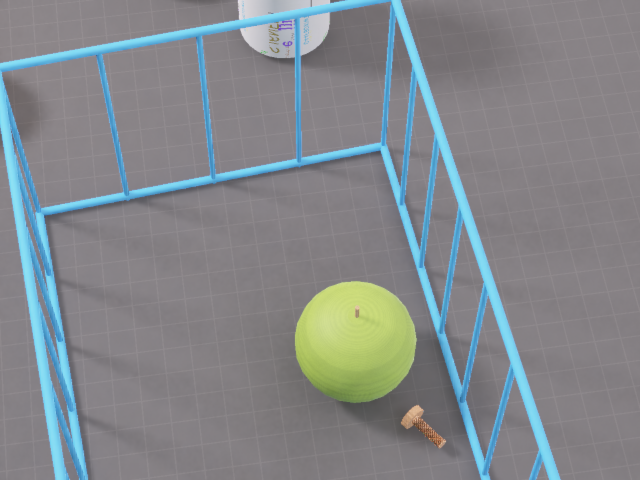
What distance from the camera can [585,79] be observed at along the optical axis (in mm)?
1002

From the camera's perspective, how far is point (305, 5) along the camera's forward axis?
961 millimetres

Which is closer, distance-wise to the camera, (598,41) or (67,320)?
(67,320)

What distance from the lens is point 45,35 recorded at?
3.340 feet

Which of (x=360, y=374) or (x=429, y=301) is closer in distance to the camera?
(x=360, y=374)

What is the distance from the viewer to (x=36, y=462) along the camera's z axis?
0.864m

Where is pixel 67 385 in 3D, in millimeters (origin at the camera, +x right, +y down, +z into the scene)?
(-147, 85, 882)

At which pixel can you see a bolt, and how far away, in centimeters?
[421, 425], 86.7 centimeters

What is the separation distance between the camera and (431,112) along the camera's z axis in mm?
799

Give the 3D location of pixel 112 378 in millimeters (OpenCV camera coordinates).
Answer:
(-122, 82, 890)

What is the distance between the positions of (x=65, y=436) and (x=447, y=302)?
0.753ft

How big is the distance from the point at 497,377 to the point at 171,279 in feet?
0.677

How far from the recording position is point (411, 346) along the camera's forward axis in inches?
33.55

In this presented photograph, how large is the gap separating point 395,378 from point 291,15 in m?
0.211

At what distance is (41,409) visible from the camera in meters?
0.880

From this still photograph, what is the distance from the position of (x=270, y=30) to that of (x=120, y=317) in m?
0.214

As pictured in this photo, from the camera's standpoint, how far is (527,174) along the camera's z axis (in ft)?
3.163

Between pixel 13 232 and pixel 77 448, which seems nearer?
pixel 77 448
